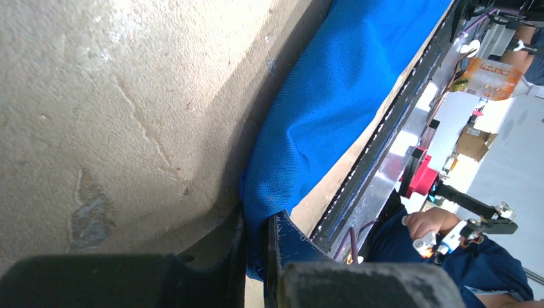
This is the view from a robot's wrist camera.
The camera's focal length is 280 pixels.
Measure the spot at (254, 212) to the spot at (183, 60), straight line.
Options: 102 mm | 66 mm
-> 66 mm
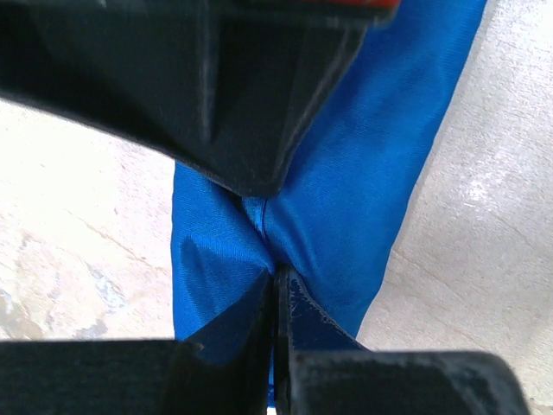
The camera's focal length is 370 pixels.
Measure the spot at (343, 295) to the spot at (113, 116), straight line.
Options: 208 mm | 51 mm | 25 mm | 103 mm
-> 103 mm
